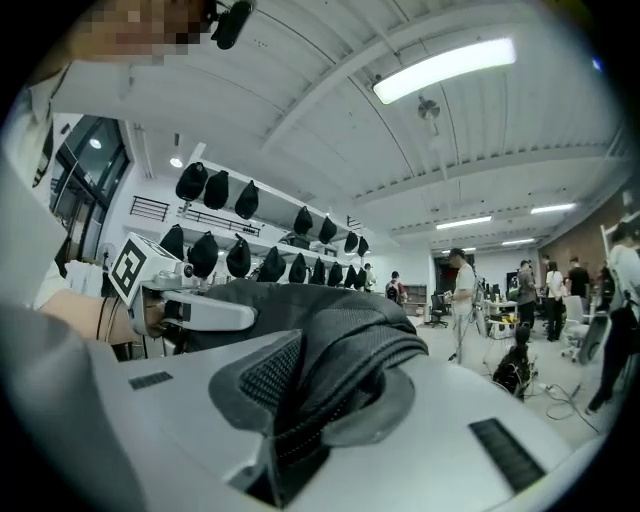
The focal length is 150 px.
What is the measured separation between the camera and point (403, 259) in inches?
167.63

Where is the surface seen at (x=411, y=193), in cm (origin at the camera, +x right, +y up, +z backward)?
(177.9, 124.0, -248.1)

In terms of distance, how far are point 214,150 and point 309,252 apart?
2018 millimetres

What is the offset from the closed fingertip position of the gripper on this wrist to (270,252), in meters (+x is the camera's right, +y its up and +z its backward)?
(-0.321, 0.096, -0.919)

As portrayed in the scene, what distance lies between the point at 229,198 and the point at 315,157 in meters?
1.43

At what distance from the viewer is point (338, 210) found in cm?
300.8

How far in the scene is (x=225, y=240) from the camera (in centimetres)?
89.4

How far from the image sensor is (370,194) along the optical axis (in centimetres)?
264.6

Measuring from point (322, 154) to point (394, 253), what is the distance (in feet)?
11.99

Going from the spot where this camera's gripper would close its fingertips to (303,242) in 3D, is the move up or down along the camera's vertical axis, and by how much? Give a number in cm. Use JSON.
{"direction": "up", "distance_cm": 22.3}

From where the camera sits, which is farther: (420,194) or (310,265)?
(420,194)

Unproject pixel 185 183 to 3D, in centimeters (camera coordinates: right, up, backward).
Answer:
(-74.3, 42.4, -63.8)

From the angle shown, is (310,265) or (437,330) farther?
(437,330)

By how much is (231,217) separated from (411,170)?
3.85 meters

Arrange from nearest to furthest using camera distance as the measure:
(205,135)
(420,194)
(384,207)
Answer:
1. (205,135)
2. (420,194)
3. (384,207)

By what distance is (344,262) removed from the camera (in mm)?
1615

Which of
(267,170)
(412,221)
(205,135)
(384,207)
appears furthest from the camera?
(412,221)

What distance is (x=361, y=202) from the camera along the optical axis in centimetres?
278.6

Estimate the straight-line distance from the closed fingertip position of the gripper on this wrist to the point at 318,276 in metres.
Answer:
1.20

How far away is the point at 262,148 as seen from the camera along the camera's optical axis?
60.44 inches

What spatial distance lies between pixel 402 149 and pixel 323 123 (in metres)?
1.08

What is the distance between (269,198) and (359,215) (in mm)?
2513

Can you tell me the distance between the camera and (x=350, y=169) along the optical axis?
2144mm

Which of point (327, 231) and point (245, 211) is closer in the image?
point (245, 211)

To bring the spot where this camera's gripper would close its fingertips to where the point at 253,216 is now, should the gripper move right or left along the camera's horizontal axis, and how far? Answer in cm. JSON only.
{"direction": "left", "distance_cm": 69.5}

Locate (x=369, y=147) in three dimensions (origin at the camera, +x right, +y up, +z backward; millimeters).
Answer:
(683, 1471, -1681)

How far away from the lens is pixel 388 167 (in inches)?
78.14
